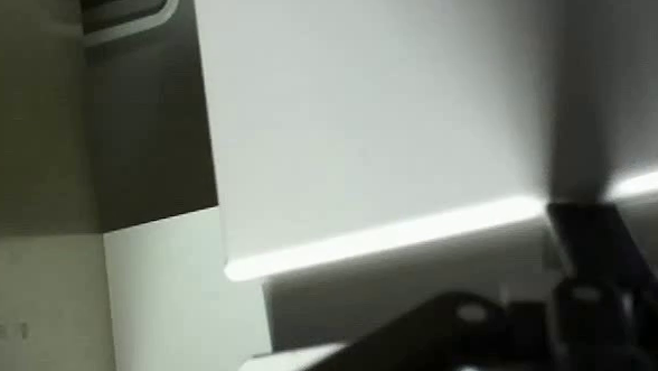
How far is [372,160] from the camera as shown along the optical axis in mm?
196

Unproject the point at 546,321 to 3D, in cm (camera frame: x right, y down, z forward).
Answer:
(3.3, 2.1, 12.3)

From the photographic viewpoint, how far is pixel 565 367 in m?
0.103

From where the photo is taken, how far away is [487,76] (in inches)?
7.31

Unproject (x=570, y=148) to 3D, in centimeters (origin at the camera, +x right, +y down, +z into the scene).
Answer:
(5.3, -0.8, 17.6)

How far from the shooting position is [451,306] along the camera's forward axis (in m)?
0.124

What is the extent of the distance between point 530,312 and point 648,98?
67 mm

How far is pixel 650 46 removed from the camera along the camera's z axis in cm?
17.1

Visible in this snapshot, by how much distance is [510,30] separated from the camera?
0.184 meters

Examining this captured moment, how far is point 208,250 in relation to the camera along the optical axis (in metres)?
1.097

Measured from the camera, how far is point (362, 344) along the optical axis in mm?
118

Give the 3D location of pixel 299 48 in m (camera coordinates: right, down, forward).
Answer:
(-0.007, -0.034, 0.208)

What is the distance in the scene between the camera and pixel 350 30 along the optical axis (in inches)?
7.96
